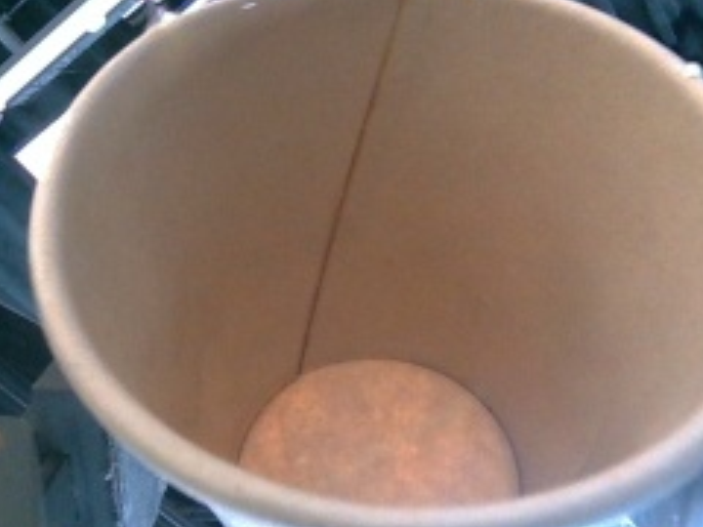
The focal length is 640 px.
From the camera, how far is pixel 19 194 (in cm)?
204.3

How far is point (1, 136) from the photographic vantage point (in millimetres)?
1901

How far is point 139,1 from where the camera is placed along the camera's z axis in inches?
64.37

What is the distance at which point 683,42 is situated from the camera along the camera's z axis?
88.08 inches
